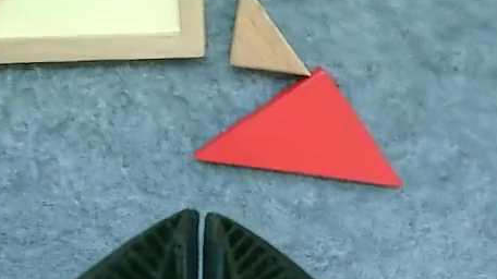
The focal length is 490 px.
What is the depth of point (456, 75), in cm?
21.2
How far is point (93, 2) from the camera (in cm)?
20.4
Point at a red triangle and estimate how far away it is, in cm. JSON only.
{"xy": [304, 133], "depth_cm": 21.3}
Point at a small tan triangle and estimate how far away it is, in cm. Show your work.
Pixel: (258, 43)
Opposite edges: (230, 59), (276, 27)
Apparent size = √((276 - 230)² + (59 - 27)²) = 56 px
Real size ≈ 2.3 cm
Depth = focal length × real size / apparent size = 490 × 2.3 / 56 = 20.1 cm
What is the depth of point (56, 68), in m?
0.217
